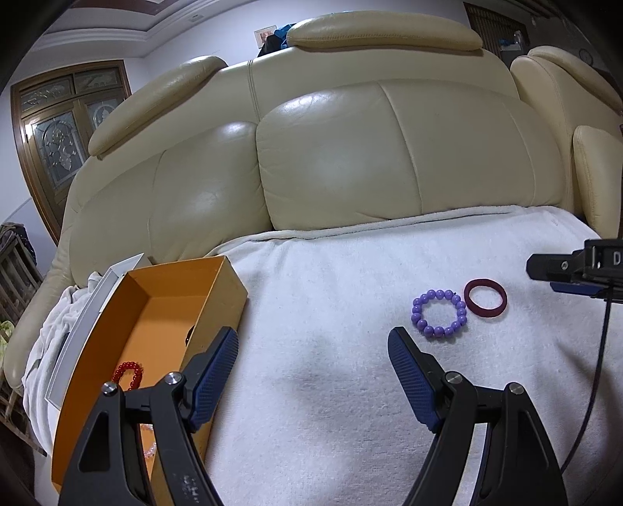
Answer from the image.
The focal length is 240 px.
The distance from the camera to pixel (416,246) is 11.2 in.
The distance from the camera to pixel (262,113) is 17.4 in.
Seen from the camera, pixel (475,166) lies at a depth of 11.5 in.
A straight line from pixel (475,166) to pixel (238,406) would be 17.6 in long.
